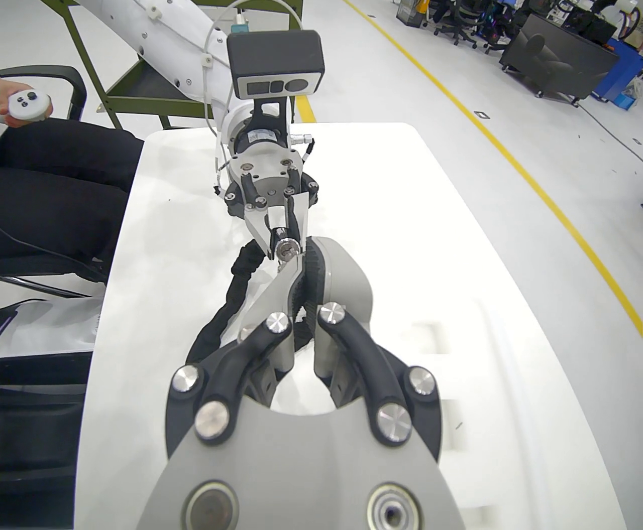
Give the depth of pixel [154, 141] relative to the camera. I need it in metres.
About 0.463 m.

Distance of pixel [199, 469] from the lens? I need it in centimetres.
About 5.0 cm.

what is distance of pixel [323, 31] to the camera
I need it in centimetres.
About 268.1 cm.

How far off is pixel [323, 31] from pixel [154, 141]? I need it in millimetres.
About 3334 mm.

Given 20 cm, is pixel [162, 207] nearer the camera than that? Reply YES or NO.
NO.

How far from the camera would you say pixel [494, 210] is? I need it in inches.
About 54.6 in.

